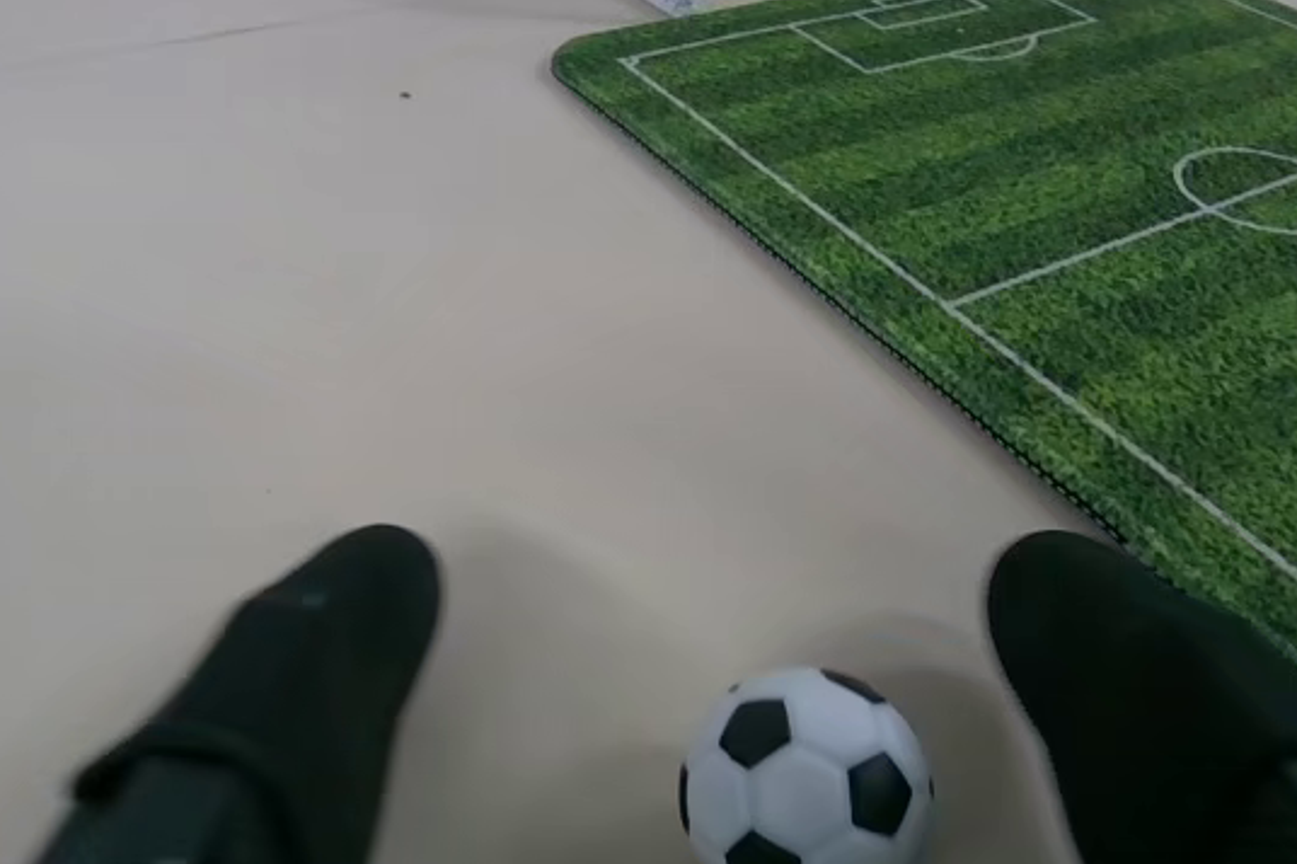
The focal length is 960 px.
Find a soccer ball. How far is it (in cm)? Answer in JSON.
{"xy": [809, 795], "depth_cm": 8.0}
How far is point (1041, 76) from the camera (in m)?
0.225
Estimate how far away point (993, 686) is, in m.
0.107
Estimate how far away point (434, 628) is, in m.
0.105
